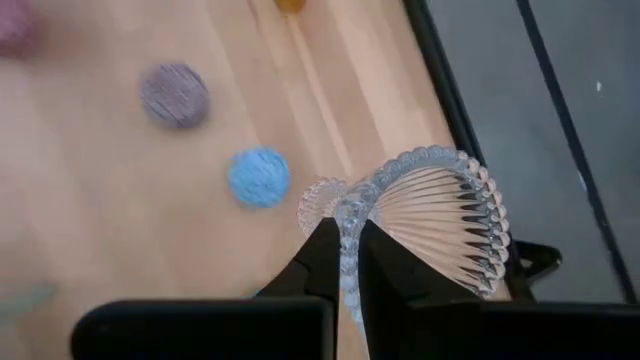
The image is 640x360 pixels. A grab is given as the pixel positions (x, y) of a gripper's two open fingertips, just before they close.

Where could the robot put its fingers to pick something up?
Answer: [[141, 119], [213, 85]]

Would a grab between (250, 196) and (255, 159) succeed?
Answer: No

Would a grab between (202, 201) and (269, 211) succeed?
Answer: No

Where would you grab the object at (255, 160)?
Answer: [[240, 145], [277, 211]]

